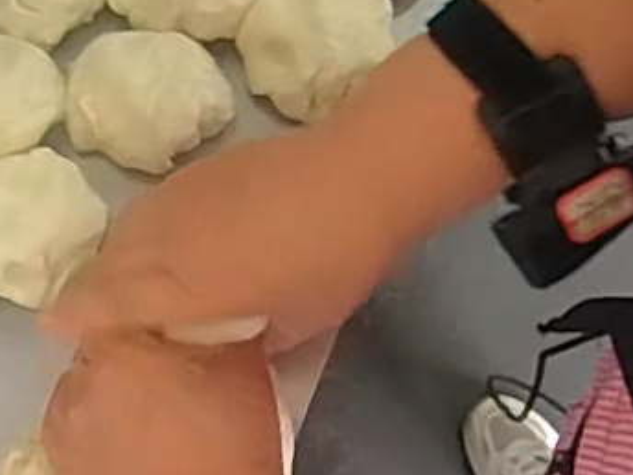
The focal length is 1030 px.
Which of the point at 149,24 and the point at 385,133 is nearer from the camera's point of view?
the point at 385,133

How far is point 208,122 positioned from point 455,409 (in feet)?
2.788

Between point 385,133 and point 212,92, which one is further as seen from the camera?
point 212,92

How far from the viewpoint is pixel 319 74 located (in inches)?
19.43

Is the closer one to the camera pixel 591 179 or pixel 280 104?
pixel 591 179

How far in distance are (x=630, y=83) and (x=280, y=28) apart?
19.9 cm

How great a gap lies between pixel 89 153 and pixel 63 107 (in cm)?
2.7

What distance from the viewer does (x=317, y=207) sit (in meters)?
0.372

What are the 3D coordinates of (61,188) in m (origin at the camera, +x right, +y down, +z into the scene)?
(-0.119, -0.023, 0.472)

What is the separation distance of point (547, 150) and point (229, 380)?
14.9cm

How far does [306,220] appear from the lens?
1.226 ft

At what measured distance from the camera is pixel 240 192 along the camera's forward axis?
37.8 centimetres

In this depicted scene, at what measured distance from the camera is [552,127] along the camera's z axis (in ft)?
1.174

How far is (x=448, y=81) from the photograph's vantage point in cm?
35.8

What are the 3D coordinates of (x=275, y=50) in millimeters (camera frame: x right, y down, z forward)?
(-20, -92, 503)

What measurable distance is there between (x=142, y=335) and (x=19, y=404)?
0.101 m

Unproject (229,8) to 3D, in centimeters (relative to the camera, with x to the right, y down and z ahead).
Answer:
(-4.3, -11.1, 49.6)

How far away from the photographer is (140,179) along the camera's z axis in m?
0.502

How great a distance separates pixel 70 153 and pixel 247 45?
0.103 meters

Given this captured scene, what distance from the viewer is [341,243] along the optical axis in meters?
0.377

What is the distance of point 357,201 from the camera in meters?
0.370
